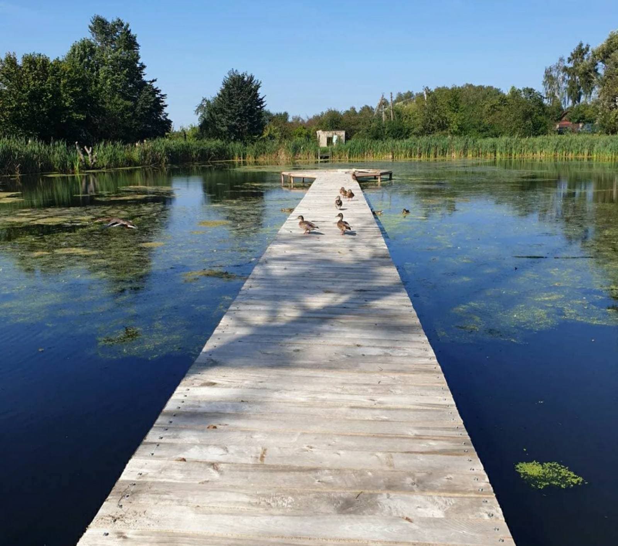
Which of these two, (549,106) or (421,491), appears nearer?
(421,491)

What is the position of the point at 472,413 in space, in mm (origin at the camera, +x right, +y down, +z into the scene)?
(938, 804, 3072)

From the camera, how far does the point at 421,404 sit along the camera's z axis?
2.39 m

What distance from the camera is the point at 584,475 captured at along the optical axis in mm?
2482

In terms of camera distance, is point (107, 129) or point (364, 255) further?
point (107, 129)

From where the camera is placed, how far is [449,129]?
36.6 metres

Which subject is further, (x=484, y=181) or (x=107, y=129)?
(x=107, y=129)

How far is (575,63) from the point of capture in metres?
53.6

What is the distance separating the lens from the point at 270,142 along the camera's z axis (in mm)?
31359

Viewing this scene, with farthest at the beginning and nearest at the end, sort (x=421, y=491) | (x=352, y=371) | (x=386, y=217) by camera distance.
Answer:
(x=386, y=217), (x=352, y=371), (x=421, y=491)

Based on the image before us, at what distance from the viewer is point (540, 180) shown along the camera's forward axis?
51.0 ft

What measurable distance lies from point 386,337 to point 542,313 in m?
2.07

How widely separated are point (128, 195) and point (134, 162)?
1340cm

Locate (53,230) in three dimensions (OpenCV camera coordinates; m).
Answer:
(-4.02, -0.67, 8.44)

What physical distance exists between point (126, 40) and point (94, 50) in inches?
95.9

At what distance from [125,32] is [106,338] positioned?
128 feet

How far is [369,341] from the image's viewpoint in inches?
124

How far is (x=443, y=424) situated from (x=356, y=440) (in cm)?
40

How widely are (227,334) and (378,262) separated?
2284 millimetres

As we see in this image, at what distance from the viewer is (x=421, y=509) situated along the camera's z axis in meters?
1.70

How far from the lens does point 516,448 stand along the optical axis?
271 centimetres

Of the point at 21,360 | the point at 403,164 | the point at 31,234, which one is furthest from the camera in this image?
the point at 403,164

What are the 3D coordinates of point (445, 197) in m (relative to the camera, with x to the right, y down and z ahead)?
(3.10, -1.71, 12.20)
